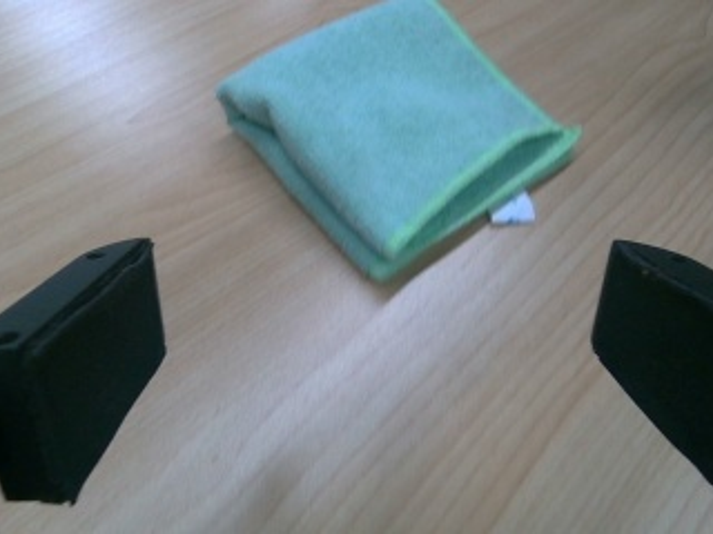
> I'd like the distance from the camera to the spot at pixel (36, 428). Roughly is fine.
The depth is 6cm.
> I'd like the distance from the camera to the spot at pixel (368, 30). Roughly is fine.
The depth is 23cm.
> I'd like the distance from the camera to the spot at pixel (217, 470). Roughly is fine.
The depth is 16cm.
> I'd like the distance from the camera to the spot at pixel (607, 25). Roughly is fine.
The depth is 30cm.
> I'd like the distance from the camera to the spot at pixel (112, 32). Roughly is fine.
The depth is 28cm.
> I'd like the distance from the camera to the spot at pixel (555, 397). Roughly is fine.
The depth is 18cm.
